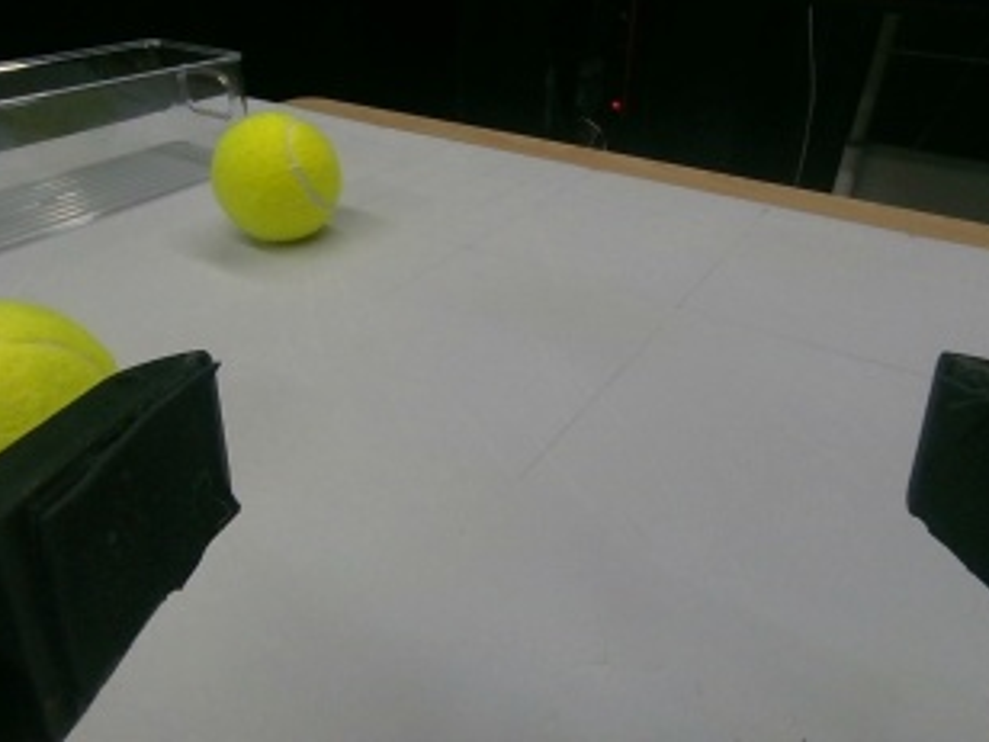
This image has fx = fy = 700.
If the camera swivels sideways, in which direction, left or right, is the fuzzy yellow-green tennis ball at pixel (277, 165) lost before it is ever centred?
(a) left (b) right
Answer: (b)
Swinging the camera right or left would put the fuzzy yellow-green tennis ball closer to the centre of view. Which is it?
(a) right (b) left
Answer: (b)
